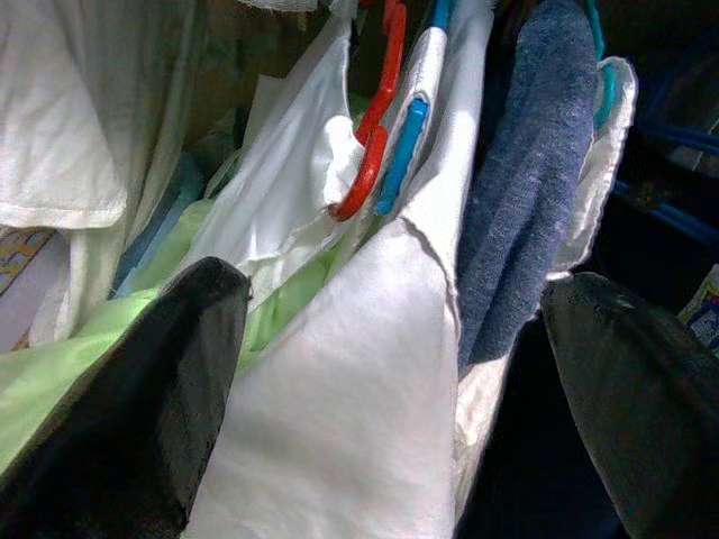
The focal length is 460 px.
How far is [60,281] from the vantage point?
0.369m

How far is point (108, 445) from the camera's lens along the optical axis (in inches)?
2.10

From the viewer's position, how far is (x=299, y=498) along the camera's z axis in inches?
4.28

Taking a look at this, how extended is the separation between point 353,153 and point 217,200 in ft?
0.657

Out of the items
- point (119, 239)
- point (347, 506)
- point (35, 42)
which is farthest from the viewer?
point (119, 239)

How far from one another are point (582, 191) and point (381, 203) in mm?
66

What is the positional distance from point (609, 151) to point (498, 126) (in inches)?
1.41

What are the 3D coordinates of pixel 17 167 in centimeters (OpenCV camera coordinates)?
(-19.9, -5.6, 26.3)

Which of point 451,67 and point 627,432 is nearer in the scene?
point 627,432

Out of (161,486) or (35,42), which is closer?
(161,486)

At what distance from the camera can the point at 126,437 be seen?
0.055 metres

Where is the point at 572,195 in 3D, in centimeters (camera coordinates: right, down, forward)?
(6.3, -2.0, 13.4)

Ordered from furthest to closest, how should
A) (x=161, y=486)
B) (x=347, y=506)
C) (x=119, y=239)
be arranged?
(x=119, y=239)
(x=347, y=506)
(x=161, y=486)

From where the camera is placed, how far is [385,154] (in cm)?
14.9

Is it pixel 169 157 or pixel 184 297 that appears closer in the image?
pixel 184 297

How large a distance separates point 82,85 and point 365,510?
0.955ft

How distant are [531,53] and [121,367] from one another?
0.157 metres

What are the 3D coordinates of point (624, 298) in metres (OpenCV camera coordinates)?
(0.047, 0.006, 0.080)

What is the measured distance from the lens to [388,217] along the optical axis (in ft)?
0.470

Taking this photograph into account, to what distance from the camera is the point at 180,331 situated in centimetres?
6.9

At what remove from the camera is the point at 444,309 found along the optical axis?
0.383 ft

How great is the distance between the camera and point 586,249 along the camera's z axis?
0.152 metres

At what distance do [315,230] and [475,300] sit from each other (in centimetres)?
6.5
